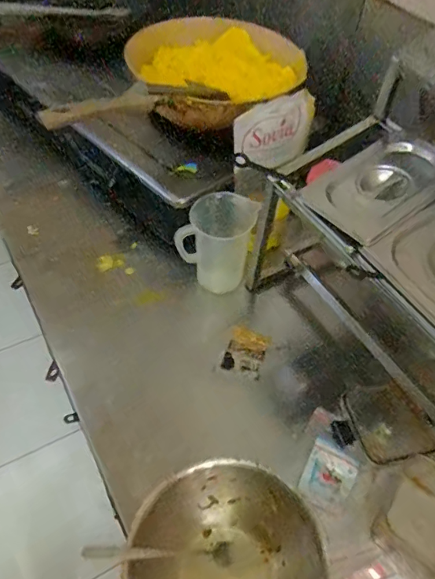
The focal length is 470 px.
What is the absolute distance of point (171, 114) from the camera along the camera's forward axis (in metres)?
0.70

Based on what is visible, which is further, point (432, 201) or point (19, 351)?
point (19, 351)

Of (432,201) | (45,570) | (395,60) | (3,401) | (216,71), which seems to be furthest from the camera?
(3,401)

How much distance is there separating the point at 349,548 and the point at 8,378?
4.164ft

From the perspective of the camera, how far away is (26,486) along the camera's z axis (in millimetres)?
1315

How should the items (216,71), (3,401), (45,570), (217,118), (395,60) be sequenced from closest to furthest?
1. (395,60)
2. (217,118)
3. (216,71)
4. (45,570)
5. (3,401)

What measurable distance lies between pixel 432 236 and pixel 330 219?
0.11 meters

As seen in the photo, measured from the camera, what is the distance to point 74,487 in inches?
51.18

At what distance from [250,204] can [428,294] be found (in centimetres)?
27.8

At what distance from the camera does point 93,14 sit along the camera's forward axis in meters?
0.92

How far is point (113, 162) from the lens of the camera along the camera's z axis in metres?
0.75

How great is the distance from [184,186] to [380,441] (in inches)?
19.29

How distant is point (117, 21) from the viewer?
3.188ft

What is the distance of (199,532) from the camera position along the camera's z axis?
502 mm

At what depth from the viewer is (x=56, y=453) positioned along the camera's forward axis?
1357 millimetres

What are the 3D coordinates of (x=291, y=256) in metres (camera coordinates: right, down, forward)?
(0.120, -0.053, 0.751)

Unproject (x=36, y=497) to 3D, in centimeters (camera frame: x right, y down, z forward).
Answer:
(-50.3, 58.0, 129.4)

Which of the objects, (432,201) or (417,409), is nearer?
(432,201)

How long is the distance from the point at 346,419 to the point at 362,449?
41mm

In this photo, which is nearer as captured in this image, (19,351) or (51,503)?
(51,503)

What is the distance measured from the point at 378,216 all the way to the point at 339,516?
0.34m

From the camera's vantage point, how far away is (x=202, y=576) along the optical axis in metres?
0.49

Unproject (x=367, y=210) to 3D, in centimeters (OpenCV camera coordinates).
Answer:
(16.7, -8.9, 51.9)
